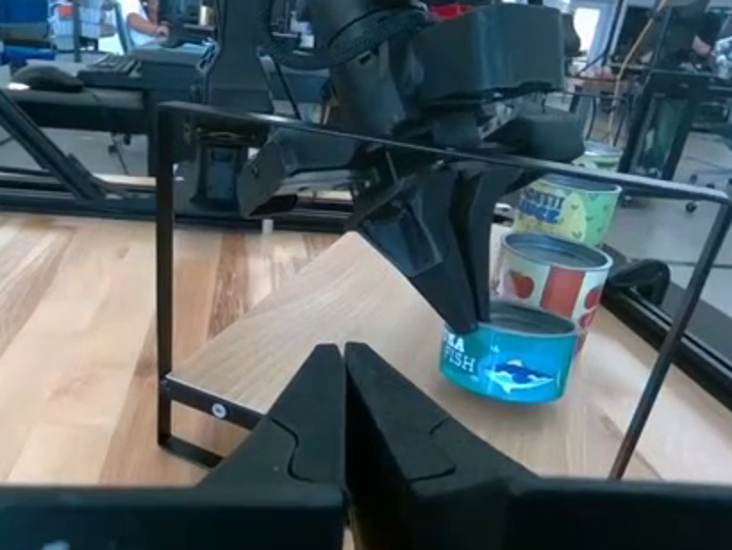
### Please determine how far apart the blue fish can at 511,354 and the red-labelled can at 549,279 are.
approximately 7.2cm

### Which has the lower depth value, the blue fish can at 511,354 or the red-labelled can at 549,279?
the blue fish can

